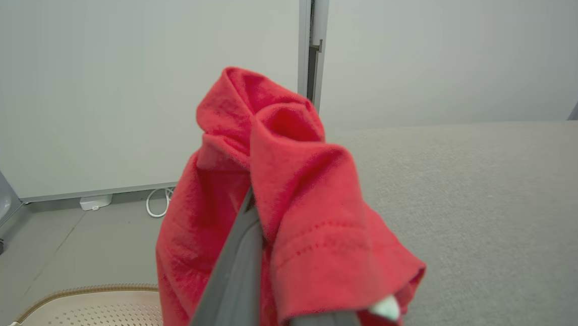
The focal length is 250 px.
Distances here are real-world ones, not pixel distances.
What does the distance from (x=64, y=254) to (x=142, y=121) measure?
451 mm

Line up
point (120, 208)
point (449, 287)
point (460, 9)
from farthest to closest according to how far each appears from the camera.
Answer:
point (120, 208) > point (460, 9) > point (449, 287)

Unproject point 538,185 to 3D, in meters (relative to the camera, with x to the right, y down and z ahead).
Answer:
(0.348, 0.032, 0.342)

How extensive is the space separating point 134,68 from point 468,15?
3.076ft

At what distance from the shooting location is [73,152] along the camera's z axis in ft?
2.297

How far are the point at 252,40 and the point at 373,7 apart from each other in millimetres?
333

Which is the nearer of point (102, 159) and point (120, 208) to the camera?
point (102, 159)

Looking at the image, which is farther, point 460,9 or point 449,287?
point 460,9

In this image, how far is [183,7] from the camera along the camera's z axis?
1.886 feet

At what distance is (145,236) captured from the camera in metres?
0.731

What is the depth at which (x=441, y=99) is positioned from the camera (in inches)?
33.30

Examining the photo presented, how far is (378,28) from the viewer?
686 mm

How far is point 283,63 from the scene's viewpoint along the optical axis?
27.41 inches

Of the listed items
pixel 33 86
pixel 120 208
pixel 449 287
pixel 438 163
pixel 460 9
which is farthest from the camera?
pixel 120 208

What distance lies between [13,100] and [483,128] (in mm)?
1167

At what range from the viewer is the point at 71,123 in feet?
2.153

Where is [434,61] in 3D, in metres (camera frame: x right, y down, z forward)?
(0.445, -0.310, 0.764)

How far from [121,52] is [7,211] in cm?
65.1

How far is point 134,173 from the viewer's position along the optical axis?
78.1 centimetres

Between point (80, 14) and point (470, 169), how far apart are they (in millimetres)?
861

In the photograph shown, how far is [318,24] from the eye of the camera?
660 mm

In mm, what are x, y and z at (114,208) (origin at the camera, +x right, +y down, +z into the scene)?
(-612, 162, 824)

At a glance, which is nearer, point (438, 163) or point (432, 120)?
point (438, 163)
